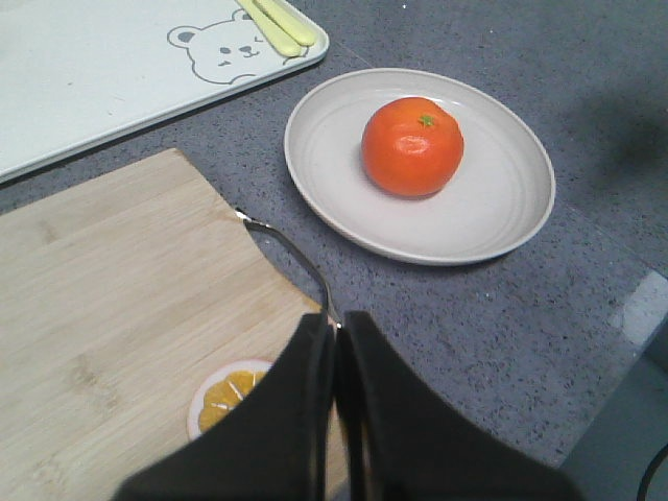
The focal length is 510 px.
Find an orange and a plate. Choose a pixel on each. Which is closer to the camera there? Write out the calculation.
Orange: at (411, 140), depth: about 34.3 cm
Plate: at (495, 204), depth: about 38.5 cm
Comparison: 34.3 < 38.5
Closer to the camera: orange
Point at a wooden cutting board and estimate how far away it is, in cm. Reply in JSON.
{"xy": [138, 286], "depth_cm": 28.9}
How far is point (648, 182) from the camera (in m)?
0.427
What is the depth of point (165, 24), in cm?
47.2
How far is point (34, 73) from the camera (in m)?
0.407
